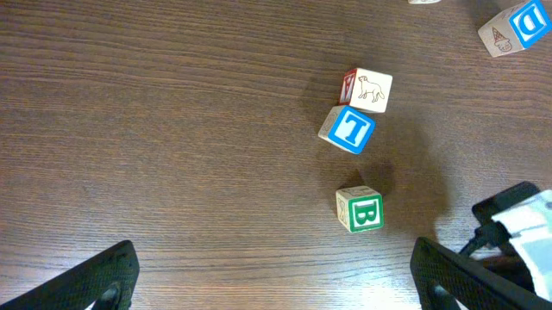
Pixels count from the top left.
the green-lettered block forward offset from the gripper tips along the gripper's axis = 122 millimetres
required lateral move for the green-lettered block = Right
